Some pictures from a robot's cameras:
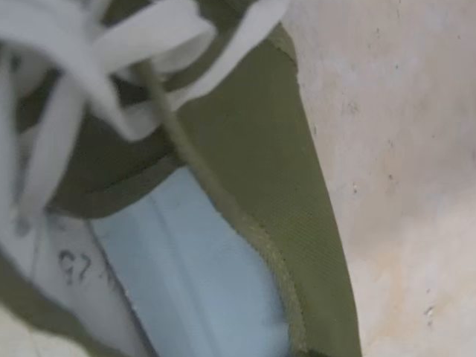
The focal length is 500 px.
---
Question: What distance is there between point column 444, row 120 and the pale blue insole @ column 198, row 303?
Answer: Looks like 5.8in.

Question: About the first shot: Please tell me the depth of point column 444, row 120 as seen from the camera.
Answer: Close to 9.3in.

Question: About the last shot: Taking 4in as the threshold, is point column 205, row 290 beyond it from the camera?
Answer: Yes

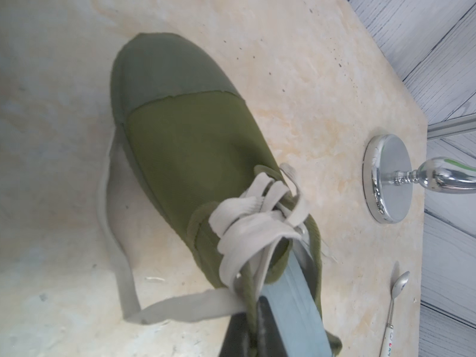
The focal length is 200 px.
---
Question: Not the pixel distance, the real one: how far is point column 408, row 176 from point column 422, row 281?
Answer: My estimate is 13.1in.

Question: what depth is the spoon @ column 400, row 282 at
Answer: Maybe 13.4in.

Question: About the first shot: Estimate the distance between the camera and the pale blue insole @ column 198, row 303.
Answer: Maybe 6.6in.

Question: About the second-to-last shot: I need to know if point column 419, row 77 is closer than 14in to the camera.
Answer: Yes

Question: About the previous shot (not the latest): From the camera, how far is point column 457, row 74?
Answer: Depth: 9.3in.

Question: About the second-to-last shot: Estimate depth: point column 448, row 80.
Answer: It's about 9.2in away.

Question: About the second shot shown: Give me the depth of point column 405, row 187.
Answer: Close to 13.7in.

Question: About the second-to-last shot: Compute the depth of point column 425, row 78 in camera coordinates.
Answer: Depth: 9.0in.

